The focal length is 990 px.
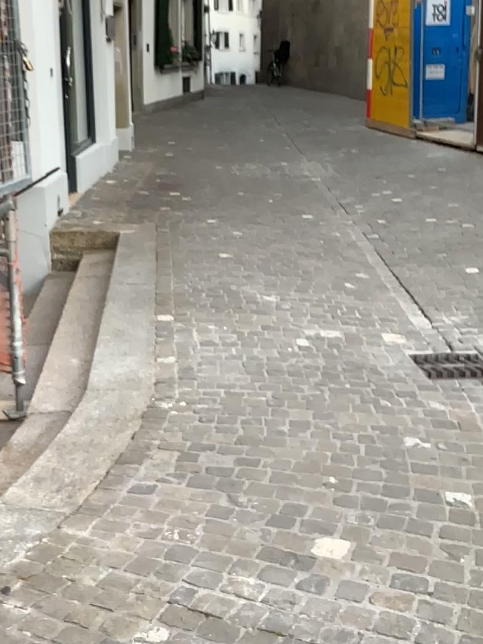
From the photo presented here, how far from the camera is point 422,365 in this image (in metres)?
4.75

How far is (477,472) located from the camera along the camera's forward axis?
3631 millimetres

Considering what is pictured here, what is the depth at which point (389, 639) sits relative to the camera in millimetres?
2615

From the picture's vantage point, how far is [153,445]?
380 centimetres

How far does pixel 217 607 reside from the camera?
2.74m

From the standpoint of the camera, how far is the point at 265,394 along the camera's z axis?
14.2 ft

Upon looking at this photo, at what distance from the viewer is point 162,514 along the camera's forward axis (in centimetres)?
325

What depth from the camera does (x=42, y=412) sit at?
4402mm

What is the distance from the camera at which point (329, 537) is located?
3.12 meters
